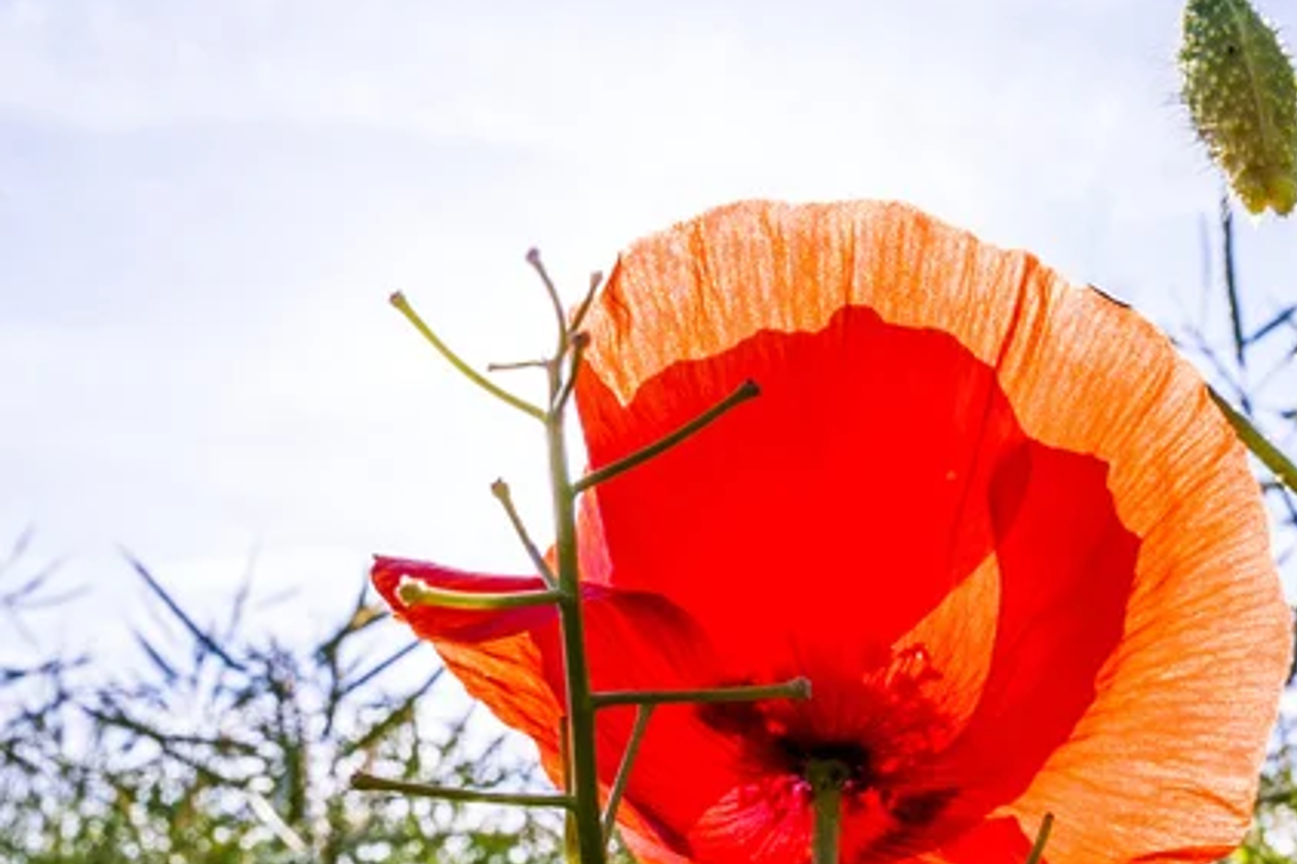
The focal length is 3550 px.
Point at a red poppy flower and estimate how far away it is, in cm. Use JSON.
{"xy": [905, 573], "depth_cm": 31.9}
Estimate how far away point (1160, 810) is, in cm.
32.6
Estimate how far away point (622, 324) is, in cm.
32.3
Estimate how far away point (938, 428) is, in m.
0.317
